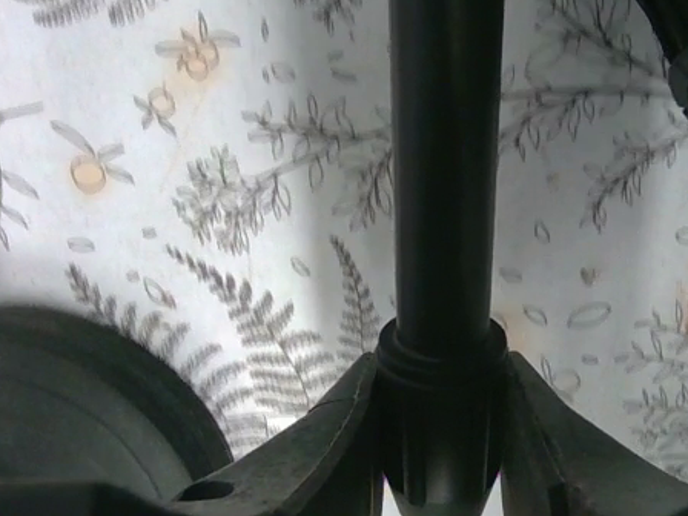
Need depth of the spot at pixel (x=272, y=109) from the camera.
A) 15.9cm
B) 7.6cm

A) 15.9cm

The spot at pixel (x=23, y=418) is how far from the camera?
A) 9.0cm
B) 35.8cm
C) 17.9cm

C) 17.9cm

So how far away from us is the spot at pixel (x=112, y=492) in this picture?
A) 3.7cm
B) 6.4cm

A) 3.7cm

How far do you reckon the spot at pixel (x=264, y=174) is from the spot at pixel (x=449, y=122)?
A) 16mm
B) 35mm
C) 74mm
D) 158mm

C) 74mm

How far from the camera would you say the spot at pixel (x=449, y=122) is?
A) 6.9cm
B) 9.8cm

B) 9.8cm

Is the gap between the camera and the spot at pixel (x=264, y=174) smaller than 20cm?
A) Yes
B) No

A) Yes

